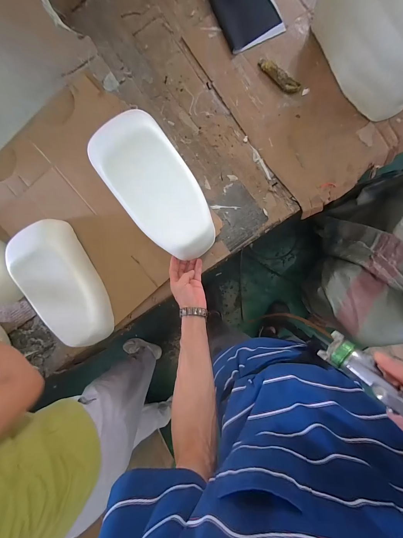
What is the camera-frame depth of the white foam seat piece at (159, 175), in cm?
51.7
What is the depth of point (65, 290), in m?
0.58
